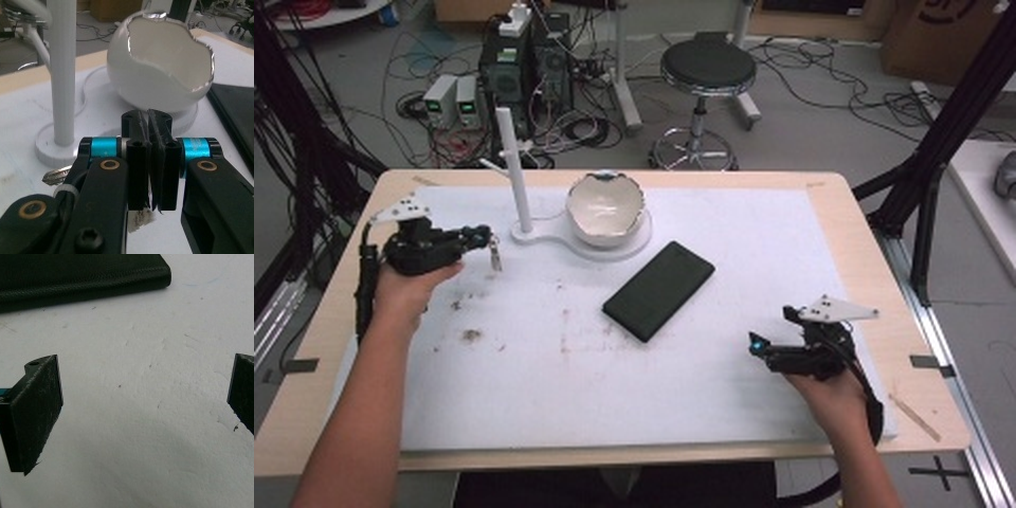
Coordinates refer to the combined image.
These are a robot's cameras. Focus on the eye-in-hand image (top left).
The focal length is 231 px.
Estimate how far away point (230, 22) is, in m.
3.296
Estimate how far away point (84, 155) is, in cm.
8.9
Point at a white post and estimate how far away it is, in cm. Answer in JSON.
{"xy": [61, 74], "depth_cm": 18.5}
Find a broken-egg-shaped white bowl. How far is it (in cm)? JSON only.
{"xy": [164, 58], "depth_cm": 33.3}
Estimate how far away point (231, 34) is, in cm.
291.1
